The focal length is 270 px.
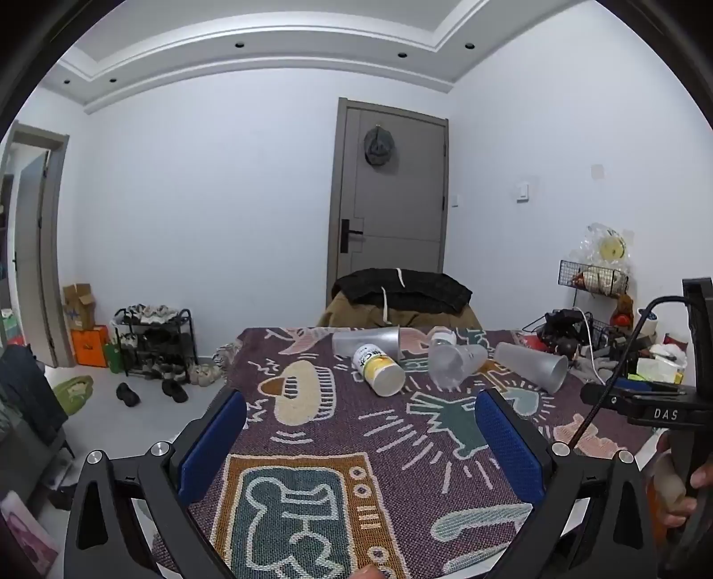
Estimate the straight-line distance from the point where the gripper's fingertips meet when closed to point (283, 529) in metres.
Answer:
0.210

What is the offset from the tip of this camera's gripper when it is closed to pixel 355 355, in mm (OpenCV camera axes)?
(-6, 55, 405)

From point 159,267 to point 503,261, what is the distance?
2271 millimetres

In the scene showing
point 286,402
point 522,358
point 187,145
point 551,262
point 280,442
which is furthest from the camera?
point 187,145

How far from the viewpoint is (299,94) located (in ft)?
4.916

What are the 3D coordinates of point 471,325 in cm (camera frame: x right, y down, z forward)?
(38.3, 5.5, 88.4)

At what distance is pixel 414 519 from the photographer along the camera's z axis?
22.3 cm

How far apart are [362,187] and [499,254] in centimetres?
101.6

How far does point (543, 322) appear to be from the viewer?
1.058m

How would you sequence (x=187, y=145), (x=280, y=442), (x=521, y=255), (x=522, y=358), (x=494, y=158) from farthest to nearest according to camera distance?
(x=187, y=145)
(x=494, y=158)
(x=521, y=255)
(x=522, y=358)
(x=280, y=442)

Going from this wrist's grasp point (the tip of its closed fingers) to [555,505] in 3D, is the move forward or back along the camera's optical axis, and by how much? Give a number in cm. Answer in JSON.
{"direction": "back", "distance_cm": 8.9}

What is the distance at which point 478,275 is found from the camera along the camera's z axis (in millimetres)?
1581

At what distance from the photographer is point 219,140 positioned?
1474mm

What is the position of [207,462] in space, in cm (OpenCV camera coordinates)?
(-4.8, 4.9, 6.8)

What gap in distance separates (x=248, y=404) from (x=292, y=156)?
5.693 feet

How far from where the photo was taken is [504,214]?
129.9 centimetres

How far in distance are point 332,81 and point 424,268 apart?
163.2 centimetres

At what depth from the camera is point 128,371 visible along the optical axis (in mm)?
1541

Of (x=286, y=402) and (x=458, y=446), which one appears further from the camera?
(x=286, y=402)

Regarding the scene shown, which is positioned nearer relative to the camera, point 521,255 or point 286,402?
point 286,402

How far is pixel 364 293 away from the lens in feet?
3.042

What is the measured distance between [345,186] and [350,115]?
0.569 meters

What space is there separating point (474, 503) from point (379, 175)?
6.326 ft

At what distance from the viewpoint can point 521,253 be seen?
1.203 metres

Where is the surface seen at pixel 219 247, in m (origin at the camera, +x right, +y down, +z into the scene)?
(-0.967, -0.426, 1.686)

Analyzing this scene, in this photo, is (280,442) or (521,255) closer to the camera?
(280,442)

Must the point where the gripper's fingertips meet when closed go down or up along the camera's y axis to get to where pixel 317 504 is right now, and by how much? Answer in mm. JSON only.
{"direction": "down", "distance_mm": 175}
